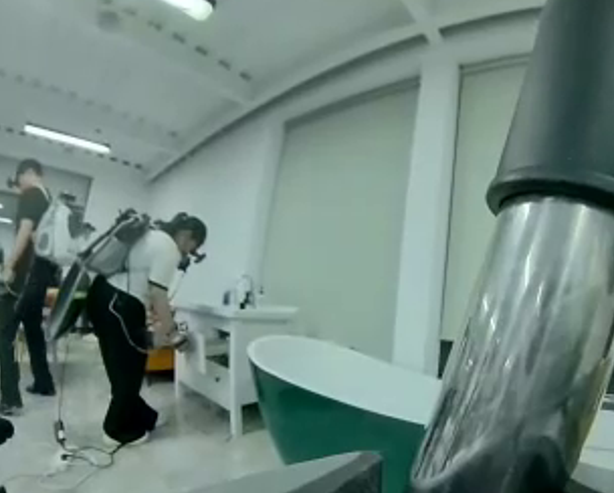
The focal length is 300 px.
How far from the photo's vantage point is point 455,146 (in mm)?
1749

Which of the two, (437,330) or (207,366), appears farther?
(207,366)

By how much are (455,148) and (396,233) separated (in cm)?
65.4

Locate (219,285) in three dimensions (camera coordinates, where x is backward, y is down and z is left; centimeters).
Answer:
(-309.8, 35.6, 84.4)

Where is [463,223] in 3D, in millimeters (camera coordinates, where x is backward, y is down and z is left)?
(-1593, -159, -863)

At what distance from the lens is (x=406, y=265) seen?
1635mm

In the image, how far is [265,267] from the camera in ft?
9.341

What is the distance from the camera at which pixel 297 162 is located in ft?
9.387

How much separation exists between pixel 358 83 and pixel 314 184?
884 millimetres

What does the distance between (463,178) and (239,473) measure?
6.633 feet

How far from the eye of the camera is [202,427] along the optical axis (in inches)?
75.32

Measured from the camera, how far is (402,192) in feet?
6.384

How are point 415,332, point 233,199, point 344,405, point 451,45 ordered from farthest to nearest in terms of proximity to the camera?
1. point 233,199
2. point 451,45
3. point 415,332
4. point 344,405

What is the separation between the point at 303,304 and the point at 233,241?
1059 mm

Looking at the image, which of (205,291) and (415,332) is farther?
(205,291)

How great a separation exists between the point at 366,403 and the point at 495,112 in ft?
6.071

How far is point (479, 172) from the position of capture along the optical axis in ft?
5.218

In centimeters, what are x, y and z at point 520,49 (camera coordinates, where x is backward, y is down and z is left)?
(-151.5, -135.4, -119.2)

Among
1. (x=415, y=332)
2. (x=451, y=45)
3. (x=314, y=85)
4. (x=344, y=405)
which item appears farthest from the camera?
(x=314, y=85)

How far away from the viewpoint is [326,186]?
8.201ft

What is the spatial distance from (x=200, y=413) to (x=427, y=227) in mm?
2028

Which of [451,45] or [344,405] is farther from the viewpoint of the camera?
[451,45]

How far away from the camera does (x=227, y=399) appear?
1907mm
